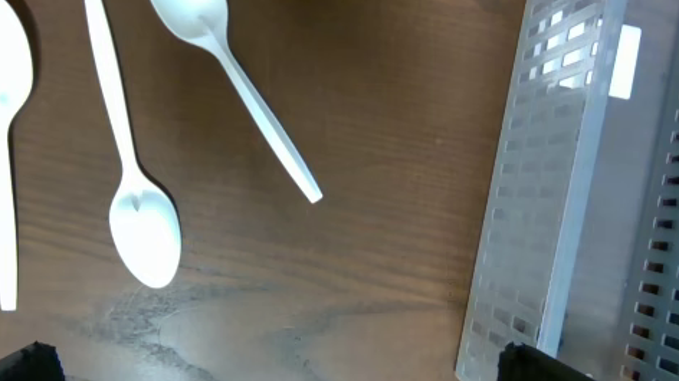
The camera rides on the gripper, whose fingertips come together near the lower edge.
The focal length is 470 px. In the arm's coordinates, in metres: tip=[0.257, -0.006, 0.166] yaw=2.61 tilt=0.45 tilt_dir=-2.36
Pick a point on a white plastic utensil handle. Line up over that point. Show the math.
White plastic utensil handle: at (5, 206)
Where the gripper would land: (237, 256)
Offset right in the image ≈ -0.127 m
Offset up in the image ≈ 0.029 m
Image right, in the arm's axes = (cos(yaw), sin(yaw)) = (cos(2.61), sin(2.61)) = (-0.862, 0.507)
Image up, in the arm's axes = (-sin(yaw), cos(yaw)) = (-0.507, -0.862)
Move = offset right · image right + offset up · image up = -0.127 · (-0.862, 0.507) + 0.029 · (-0.507, -0.862) = (0.095, -0.089) m
Target = tip + move = (0.257, -0.006) + (0.095, -0.089) = (0.352, -0.095) m
Length of the move = √(0.095² + (-0.089)²) = 0.130 m
Already lined up (within 0.02 m)? 0.130 ≥ 0.02, so no
